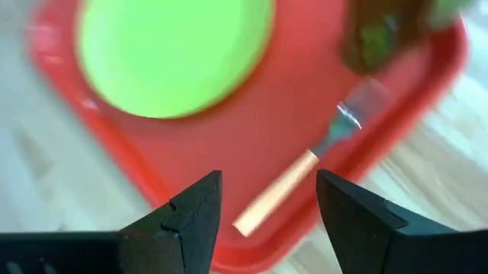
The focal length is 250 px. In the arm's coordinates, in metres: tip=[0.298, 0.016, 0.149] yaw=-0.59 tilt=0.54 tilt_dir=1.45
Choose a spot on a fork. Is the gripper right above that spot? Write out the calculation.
Fork: at (278, 190)
Going straight down, the gripper lands at: (297, 172)
Offset right in the picture ≈ -0.020 m
Offset up in the picture ≈ -0.018 m
Picture right, in the arm's axes = (cos(yaw), sin(yaw)) = (cos(-0.59), sin(-0.59)) = (0.831, -0.556)
Picture up, in the arm's axes = (-sin(yaw), cos(yaw)) = (0.556, 0.831)
Move = offset right * picture right + offset up * picture up = -0.020 * (0.831, -0.556) + (-0.018) * (0.556, 0.831) = (-0.027, -0.004) m
Goal = tip + move = (0.298, 0.016) + (-0.027, -0.004) = (0.271, 0.012) m
Length of the move = sqrt((-0.027)^2 + (-0.004)^2) = 0.027 m
Lined up (within 0.02 m)? 0.027 >= 0.02, so no
